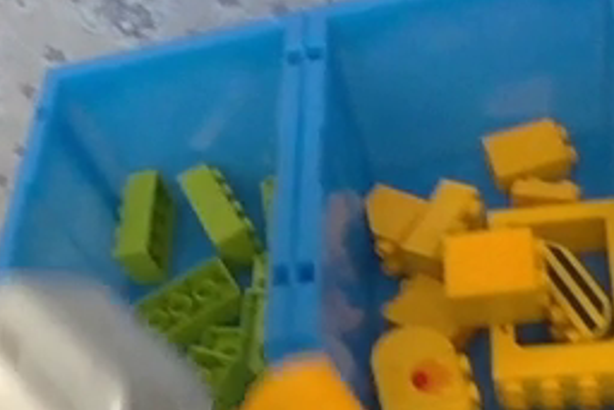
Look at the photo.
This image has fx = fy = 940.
Would you need to subtract from the small square orange brick located at x=495, y=269's x-coordinate to reach the centre's x?
yes
If the small square orange brick located at x=495, y=269 were pushed a little toward the right edge of the frame, would it get farther from the centre?
yes
Dragging the blue bin located at x=425, y=68 to the right in the image: toward the centre or away from the centre?
away from the centre
